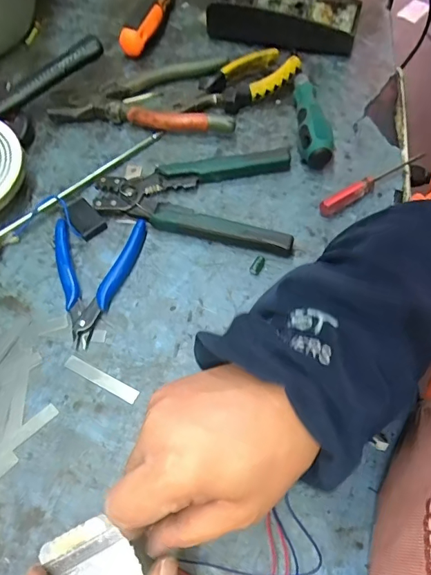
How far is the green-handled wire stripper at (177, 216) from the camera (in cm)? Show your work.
Edges: (101, 178), (286, 171)
Actual size ≈ 17.2 cm
Size in pixels = √((286 - 101)² + (178 - 171)²) = 185 px
Focal length ≈ 450 px
Depth = focal length · actual size / size in pixels = 450 · 17.2 / 185 = 41.8 cm
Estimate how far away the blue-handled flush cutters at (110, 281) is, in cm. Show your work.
Edges: (143, 220), (76, 348)
Actual size ≈ 12.4 cm
Size in pixels = √((143 - 76)² + (348 - 220)²) = 144 px
Depth = focal length · actual size / size in pixels = 450 · 12.4 / 144 = 38.8 cm
